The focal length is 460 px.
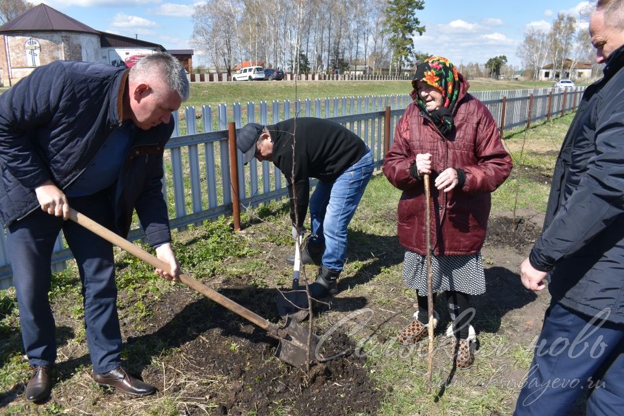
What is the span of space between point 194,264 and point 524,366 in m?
2.88

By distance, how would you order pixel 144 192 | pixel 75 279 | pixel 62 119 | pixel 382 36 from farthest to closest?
pixel 382 36, pixel 75 279, pixel 144 192, pixel 62 119

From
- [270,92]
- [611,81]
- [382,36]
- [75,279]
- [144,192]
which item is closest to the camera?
[611,81]

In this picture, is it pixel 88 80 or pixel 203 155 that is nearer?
pixel 88 80

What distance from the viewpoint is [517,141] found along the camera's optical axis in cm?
1278

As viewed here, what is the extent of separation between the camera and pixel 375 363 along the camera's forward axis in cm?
296

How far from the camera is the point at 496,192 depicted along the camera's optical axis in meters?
7.03

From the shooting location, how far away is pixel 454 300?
3.04 m

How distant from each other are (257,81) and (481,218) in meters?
30.0

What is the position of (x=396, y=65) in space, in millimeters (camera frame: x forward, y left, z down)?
(58750, -10846, -18159)

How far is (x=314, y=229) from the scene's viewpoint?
4.42 meters

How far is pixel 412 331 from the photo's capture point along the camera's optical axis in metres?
3.18

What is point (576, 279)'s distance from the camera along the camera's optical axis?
1.77 m

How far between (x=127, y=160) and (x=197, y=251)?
216 centimetres

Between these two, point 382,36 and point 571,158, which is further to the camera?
point 382,36

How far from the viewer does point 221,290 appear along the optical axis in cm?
387

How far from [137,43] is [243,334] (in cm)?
4741

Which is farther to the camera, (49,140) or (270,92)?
(270,92)

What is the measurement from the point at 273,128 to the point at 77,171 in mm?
1703

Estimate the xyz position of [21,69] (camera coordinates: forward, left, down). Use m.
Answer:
(34.06, 21.52, -10.29)

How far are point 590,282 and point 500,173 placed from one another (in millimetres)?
1072

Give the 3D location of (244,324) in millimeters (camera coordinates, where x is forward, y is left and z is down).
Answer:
(3305, 489, 834)

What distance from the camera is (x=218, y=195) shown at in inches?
252
